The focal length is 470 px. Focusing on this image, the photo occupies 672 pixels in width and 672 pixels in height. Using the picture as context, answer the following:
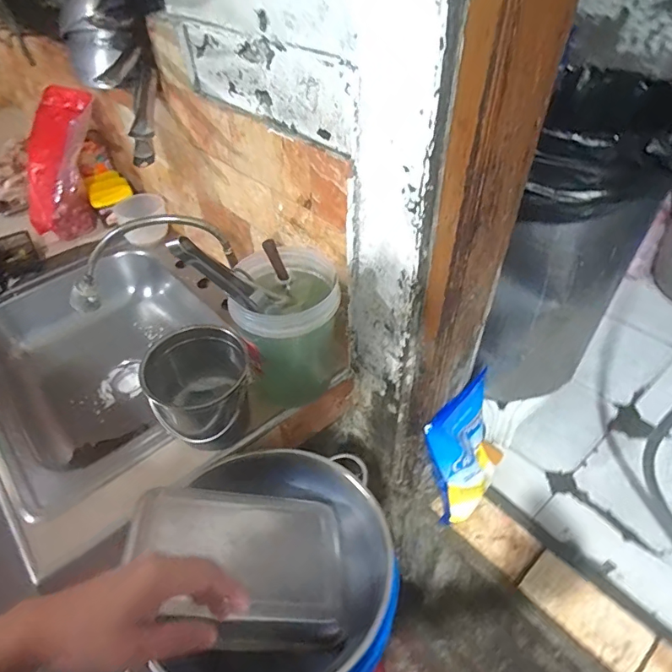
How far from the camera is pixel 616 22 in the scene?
1709 millimetres

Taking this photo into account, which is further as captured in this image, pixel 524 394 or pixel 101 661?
pixel 524 394

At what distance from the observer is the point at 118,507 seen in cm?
74.6

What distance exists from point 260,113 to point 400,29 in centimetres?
29.9

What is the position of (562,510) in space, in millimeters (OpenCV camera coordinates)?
(485, 377, 1037)

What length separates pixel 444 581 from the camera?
3.416ft

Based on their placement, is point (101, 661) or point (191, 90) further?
point (191, 90)

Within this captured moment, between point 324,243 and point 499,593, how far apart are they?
0.75 meters

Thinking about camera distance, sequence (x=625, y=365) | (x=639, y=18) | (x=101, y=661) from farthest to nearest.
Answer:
(x=639, y=18), (x=625, y=365), (x=101, y=661)

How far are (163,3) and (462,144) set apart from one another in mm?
626

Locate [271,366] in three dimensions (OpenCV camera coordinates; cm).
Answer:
(-10.7, 5.1, 75.9)

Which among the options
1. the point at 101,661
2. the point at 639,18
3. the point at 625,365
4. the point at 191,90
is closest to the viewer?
the point at 101,661

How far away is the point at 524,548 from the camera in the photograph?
93.9 centimetres

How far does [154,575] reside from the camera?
1.159 feet

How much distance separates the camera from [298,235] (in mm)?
783

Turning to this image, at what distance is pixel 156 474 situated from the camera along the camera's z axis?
77.5 cm

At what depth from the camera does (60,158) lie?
1.17m

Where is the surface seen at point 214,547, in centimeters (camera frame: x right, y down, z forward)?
(-16.3, 28.0, 60.5)

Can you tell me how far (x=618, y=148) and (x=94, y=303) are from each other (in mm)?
875

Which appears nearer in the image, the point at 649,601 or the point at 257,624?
the point at 257,624

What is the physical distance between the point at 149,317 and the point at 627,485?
1.25 m

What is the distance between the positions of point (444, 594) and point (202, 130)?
1.11m

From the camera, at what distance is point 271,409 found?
79.6 centimetres
